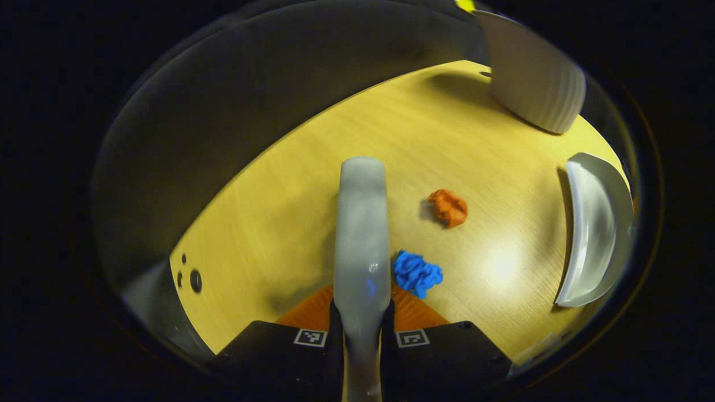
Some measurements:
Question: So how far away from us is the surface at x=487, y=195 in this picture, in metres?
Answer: 0.158 metres

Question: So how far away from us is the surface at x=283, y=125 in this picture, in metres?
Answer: 0.267 metres

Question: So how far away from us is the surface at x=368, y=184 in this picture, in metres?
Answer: 0.140 metres

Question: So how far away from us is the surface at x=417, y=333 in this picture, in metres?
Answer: 0.063 metres

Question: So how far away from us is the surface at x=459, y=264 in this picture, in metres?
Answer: 0.137 metres

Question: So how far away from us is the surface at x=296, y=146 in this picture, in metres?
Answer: 0.255 metres

